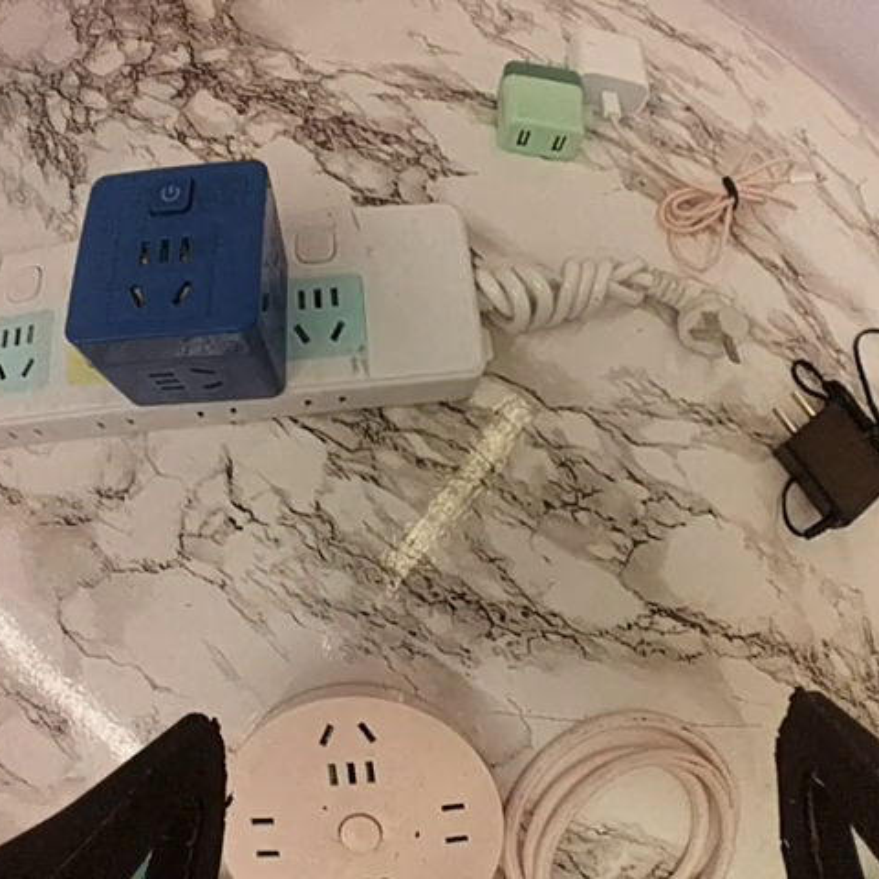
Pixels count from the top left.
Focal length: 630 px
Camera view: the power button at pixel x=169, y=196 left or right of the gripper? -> Left
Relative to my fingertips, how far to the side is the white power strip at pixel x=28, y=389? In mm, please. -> 175 mm to the left
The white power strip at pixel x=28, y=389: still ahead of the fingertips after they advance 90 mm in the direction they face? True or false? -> True
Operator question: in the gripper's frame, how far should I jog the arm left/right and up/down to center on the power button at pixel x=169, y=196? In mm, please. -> 94 mm to the left; 80 mm up
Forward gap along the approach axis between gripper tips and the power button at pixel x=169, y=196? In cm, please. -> 11.5 cm
